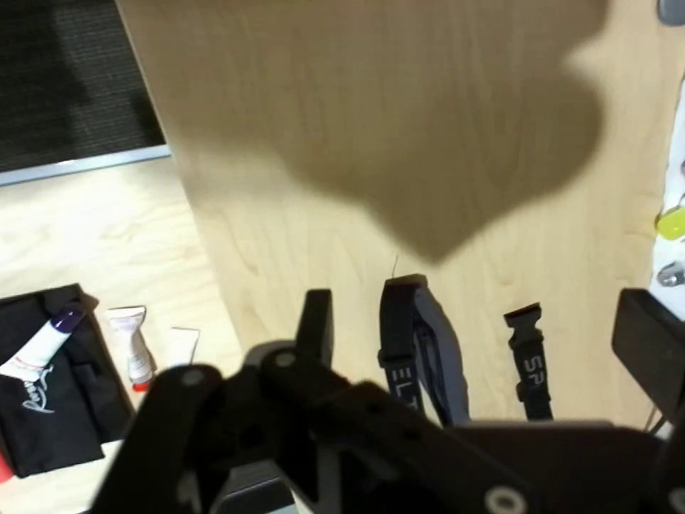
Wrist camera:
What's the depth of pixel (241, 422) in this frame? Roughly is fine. It's roughly 113 mm from the lens.
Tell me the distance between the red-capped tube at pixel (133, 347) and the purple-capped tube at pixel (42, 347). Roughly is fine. They're about 65 mm apart.
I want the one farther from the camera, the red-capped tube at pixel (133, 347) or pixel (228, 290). I think the red-capped tube at pixel (133, 347).
